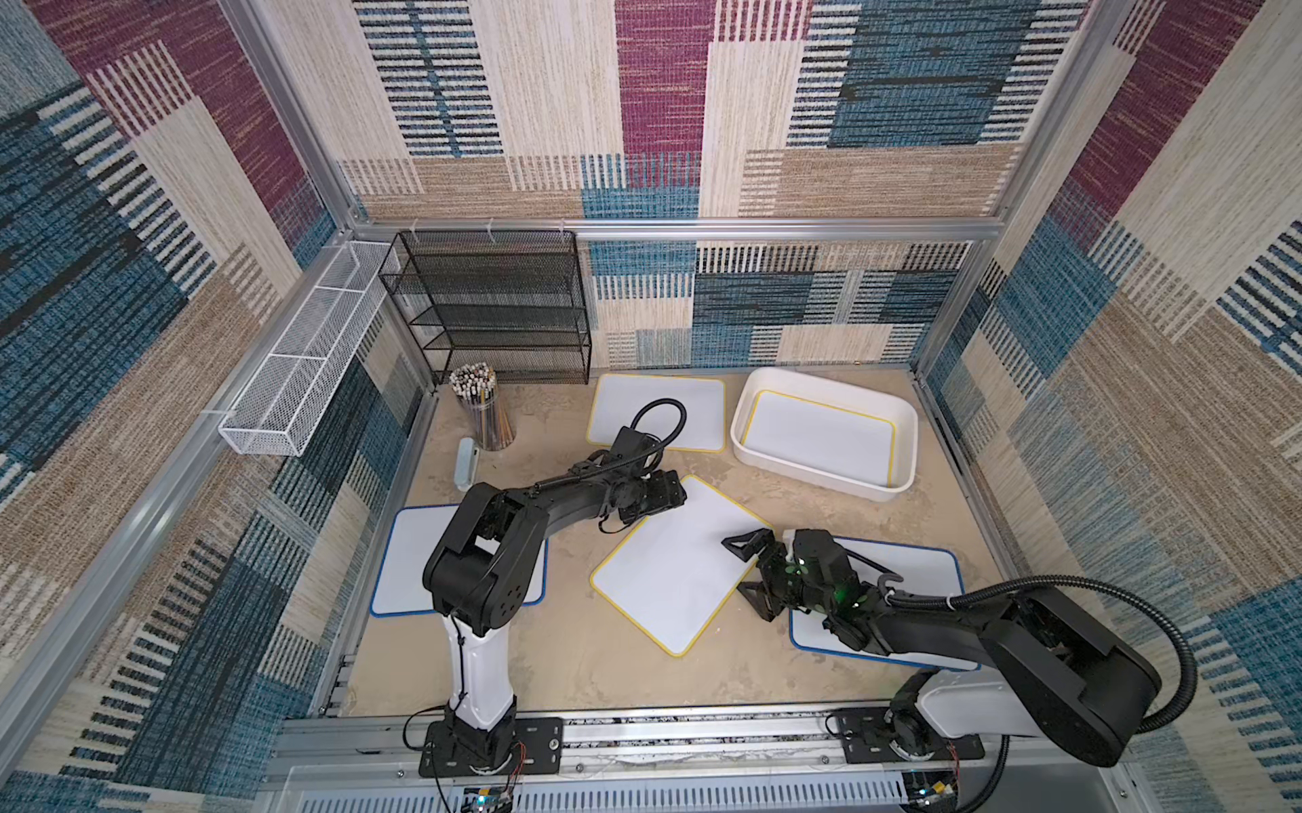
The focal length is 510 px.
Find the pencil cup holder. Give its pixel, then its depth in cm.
(474, 384), 95.9 cm
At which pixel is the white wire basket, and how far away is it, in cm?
(277, 412), 71.5 cm
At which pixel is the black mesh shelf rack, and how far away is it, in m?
(510, 301), 1.115 m
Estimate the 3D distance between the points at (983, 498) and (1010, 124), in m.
0.686
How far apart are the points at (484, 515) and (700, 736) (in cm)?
50.4
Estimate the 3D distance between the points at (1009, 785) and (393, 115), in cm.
134.9
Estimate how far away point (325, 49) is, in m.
0.747
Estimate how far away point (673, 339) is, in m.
1.208
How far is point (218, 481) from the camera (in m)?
0.673
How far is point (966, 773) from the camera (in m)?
0.726
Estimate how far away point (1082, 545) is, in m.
0.812
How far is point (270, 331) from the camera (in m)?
0.747
